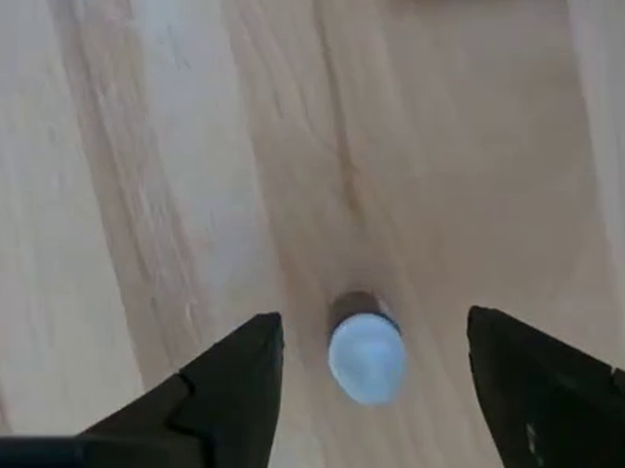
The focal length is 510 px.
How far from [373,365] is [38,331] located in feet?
0.320

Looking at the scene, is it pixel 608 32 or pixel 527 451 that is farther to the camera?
pixel 608 32

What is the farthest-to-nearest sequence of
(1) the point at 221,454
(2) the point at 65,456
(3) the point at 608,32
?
(3) the point at 608,32 → (1) the point at 221,454 → (2) the point at 65,456

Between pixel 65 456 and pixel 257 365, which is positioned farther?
pixel 257 365

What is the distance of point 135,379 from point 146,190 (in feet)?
0.179

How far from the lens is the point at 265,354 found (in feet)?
0.281

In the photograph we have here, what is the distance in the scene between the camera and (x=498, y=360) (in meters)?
0.089

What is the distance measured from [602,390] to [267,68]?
0.364 feet

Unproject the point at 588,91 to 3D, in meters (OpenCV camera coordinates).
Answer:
(0.076, -0.040, 0.138)

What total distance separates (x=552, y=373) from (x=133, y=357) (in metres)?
0.115

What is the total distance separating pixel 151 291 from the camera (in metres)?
0.145

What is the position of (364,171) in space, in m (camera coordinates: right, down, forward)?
(0.014, -0.017, 0.141)

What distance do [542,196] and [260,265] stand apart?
3.21 inches

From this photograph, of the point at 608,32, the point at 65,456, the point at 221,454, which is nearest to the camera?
the point at 65,456

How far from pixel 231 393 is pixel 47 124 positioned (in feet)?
0.357

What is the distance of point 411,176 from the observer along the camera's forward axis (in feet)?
0.461

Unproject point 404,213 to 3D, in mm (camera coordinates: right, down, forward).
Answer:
(26, -6, 142)

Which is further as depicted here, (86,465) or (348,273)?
(348,273)

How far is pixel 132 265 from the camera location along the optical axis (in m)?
0.144

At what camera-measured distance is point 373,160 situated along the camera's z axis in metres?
0.140

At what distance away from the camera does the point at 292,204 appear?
0.465 feet

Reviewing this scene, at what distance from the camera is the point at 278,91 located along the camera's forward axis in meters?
0.139

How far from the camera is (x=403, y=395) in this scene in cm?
14.6
